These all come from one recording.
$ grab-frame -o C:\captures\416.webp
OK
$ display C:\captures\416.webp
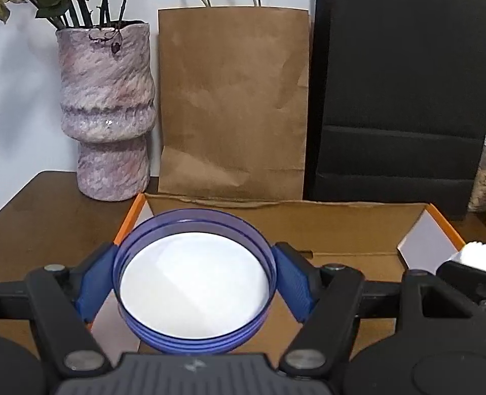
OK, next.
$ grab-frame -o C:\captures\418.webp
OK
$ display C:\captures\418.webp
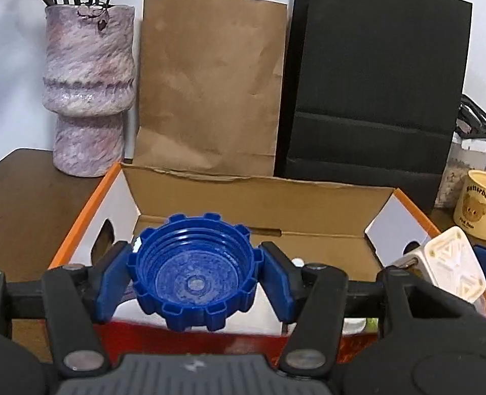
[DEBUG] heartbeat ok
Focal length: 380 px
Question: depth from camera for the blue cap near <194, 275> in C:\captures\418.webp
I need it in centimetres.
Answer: 14.9

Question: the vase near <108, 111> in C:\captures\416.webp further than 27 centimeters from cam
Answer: yes

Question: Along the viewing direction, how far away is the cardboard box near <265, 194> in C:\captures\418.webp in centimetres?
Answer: 42.7

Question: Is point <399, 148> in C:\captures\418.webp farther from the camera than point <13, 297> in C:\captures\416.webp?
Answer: yes

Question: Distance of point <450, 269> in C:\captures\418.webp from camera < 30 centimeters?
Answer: yes

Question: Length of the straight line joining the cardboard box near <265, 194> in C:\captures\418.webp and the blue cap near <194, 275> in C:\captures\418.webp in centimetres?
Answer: 28.4

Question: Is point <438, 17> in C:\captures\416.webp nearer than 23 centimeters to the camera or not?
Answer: no

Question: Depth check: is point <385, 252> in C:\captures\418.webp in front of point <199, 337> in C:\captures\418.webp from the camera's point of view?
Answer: no

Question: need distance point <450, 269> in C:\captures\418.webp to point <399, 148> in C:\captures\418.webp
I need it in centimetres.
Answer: 38.6

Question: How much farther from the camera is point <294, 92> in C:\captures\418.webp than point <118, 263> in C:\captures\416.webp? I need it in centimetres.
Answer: 34.8

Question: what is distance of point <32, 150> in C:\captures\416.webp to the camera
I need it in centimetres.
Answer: 60.1

